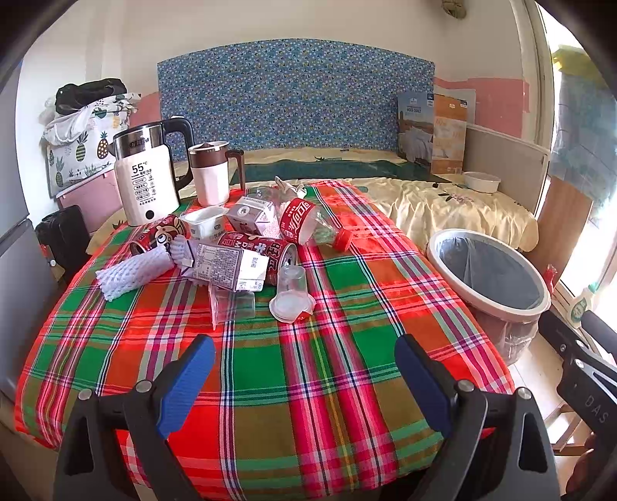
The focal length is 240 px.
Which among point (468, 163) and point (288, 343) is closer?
point (288, 343)

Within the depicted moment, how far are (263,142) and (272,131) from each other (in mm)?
97

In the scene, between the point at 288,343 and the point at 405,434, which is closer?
the point at 405,434

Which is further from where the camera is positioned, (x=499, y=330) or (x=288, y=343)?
(x=499, y=330)

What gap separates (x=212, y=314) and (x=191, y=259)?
0.054m

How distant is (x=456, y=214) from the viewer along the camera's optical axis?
0.703 meters

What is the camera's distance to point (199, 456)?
0.373ft

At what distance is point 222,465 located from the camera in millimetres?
111

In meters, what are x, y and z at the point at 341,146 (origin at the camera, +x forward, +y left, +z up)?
(1.468, -0.249, 0.852)

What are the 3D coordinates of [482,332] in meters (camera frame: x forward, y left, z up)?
(0.199, -0.193, -0.069)

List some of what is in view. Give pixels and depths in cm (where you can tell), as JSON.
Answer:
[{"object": "milk carton", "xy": [228, 266], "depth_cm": 19.2}, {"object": "red can", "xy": [268, 251], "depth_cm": 24.2}, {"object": "clear plastic cup", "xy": [291, 295]}, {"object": "white kettle", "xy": [145, 181], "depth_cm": 38.5}, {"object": "plaid-covered table", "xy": [347, 366], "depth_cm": 18.0}, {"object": "brown-topped jug", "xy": [210, 175], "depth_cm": 43.5}]

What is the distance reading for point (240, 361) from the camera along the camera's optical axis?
185 mm

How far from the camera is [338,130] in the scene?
140.0 centimetres

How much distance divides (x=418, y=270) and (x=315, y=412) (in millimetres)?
223

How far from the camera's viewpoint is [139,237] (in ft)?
0.888

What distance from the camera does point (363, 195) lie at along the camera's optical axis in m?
0.518

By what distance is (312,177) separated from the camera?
37.28 inches

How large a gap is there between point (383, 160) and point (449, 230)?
3.828 ft
